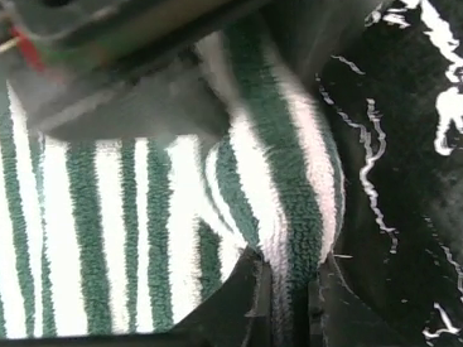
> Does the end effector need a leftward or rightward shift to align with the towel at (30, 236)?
To center on the towel, the arm must translate left.
